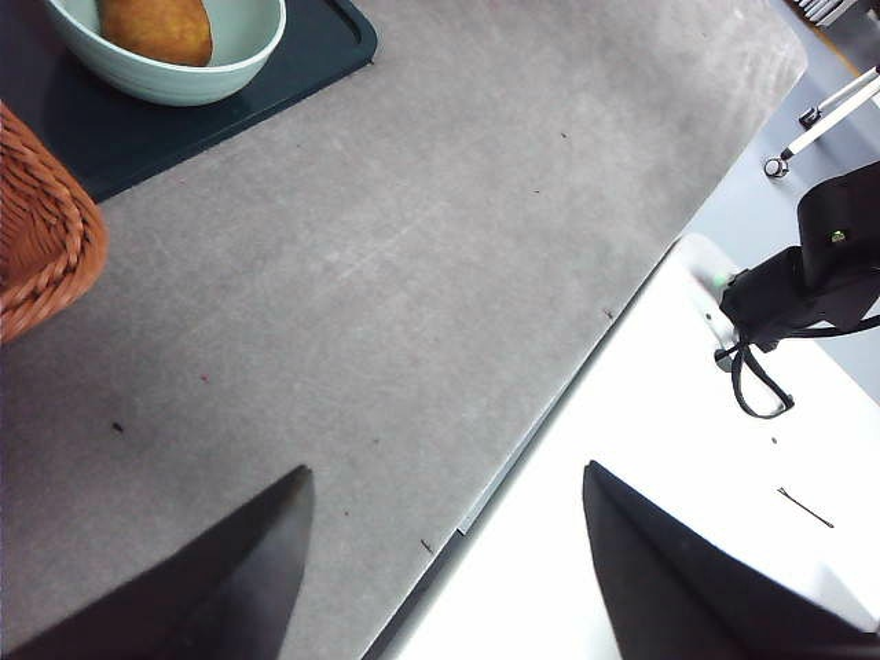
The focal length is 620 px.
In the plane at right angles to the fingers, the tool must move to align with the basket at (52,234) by 15.9 centimeters left and 2.0 centimeters up.
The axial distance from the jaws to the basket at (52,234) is 14.1 centimeters.
